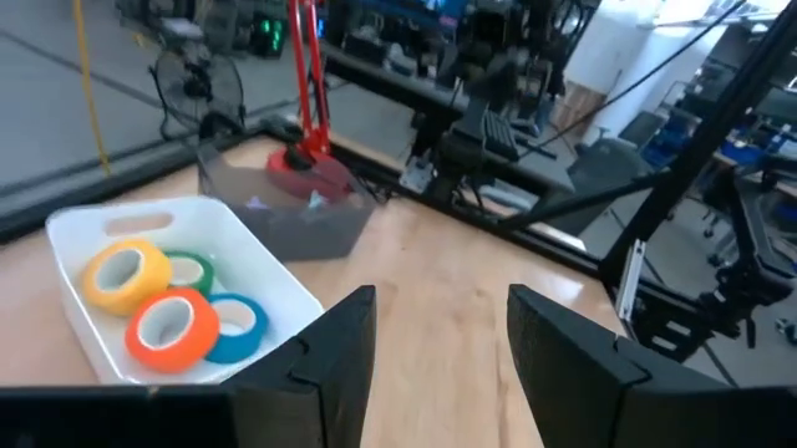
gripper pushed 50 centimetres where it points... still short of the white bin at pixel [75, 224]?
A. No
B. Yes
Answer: A.
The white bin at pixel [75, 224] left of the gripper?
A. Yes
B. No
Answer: A.
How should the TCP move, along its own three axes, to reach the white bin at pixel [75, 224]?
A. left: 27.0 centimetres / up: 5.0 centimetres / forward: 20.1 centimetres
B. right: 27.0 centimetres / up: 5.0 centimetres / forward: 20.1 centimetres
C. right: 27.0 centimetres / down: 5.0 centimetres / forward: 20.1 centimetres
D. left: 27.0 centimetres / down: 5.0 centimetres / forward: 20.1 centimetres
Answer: D.
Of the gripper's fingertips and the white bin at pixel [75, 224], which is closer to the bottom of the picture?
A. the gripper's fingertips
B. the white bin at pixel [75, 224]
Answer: A.
